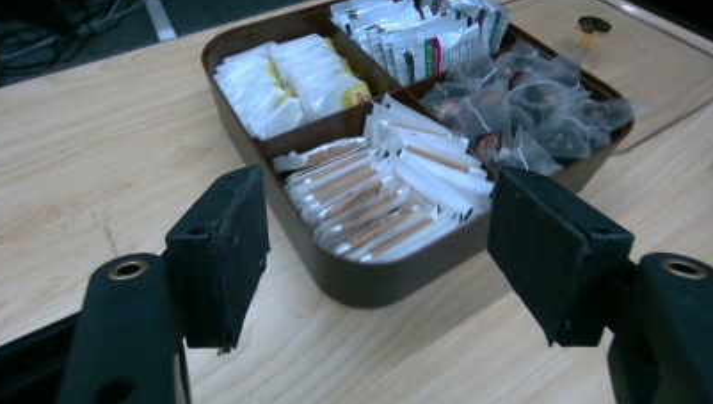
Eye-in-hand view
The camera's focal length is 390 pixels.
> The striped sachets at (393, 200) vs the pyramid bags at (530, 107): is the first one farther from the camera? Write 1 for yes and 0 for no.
0
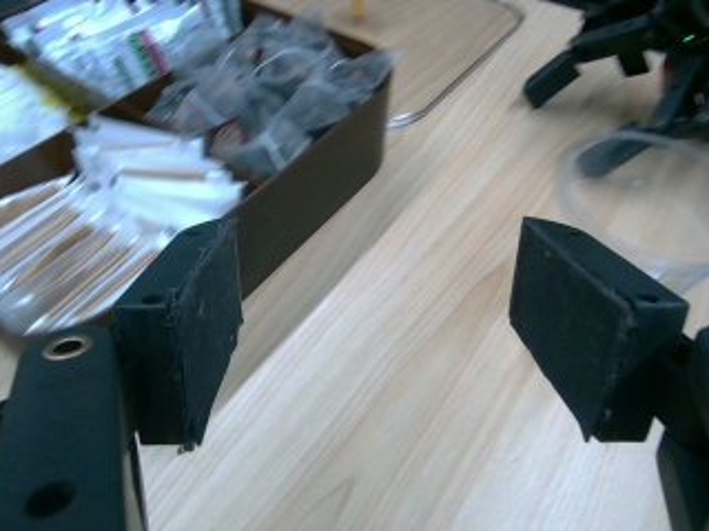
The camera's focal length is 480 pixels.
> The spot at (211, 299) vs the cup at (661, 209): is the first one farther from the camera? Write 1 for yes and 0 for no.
0
